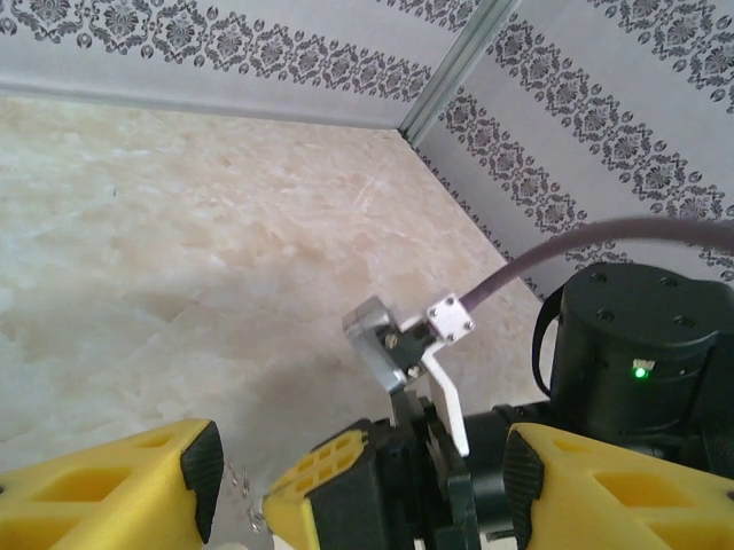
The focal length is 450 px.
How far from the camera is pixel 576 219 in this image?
681mm

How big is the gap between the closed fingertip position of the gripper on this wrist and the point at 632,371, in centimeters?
12.9

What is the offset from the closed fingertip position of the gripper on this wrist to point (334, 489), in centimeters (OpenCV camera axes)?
(-1.2, 6.3, 11.3)

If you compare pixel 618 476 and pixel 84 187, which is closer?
pixel 618 476

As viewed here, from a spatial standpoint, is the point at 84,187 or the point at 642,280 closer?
the point at 642,280

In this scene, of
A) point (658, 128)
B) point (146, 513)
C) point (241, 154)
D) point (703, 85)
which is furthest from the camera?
point (658, 128)

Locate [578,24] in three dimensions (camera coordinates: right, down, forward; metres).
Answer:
(0.312, -0.362, 0.634)

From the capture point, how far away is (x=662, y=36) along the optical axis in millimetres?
572

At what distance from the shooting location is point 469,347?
0.501 metres

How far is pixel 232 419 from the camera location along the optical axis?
31.7cm

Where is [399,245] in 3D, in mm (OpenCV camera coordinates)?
(50, -41, 560)

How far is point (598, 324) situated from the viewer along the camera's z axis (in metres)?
0.175

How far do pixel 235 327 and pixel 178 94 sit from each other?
0.331 metres

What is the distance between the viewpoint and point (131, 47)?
46.3 centimetres

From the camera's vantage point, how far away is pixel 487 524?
20.8 centimetres

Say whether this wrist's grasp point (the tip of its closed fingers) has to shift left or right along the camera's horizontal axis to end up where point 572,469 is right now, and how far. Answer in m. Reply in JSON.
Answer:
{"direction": "right", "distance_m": 0.033}

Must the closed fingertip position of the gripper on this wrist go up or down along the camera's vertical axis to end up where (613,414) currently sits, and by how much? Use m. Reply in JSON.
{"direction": "down", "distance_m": 0.022}

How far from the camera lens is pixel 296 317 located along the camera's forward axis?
1.328 feet

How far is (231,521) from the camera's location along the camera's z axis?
0.275 m

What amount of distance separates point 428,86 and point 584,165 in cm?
29.9

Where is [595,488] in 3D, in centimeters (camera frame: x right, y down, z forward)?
(3.4, 3.1, 6.5)

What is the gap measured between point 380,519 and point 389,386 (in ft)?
0.197

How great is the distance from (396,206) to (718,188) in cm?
40.4

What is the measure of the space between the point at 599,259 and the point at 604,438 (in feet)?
1.798

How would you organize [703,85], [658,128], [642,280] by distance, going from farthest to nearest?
1. [658,128]
2. [703,85]
3. [642,280]

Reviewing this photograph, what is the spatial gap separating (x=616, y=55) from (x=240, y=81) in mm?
507

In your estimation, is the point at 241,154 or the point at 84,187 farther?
the point at 241,154
